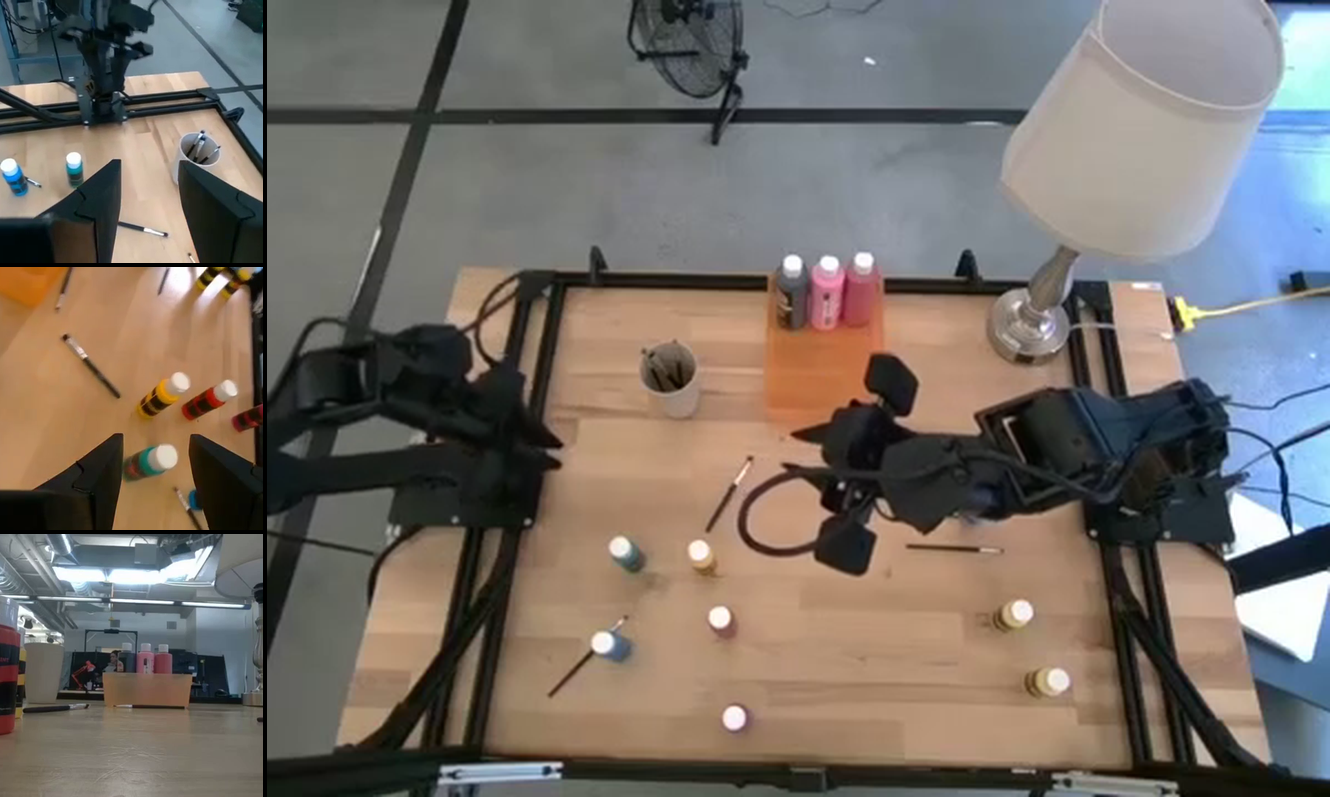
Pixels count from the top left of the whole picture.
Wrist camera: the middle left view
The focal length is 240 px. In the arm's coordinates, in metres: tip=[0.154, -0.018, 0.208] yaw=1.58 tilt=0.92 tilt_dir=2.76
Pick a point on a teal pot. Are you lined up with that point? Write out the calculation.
Teal pot: at (150, 463)
Spot straight below the gripper: (60, 494)
Error right in the image ≈ 0.076 m
Error up in the image ≈ 0.028 m
Image right, in the arm's axes = (cos(yaw), sin(yaw)) = (cos(1.58), sin(1.58)) = (-0.009, 1.000)
Image up, in the arm's axes = (-sin(yaw), cos(yaw)) = (-1.000, -0.009)
Move = error right × image right + error up × image up = 0.076 × (-0.009, 1.000) + 0.028 × (-1.000, -0.009) = (-0.029, 0.076) m
Goal = tip + move = (0.154, -0.018) + (-0.029, 0.076) = (0.125, 0.058) m
Distance to move = √((-0.029)² + 0.076²) = 0.081 m
Lined up (within 0.02 m)? 0.081 ≥ 0.02, so no
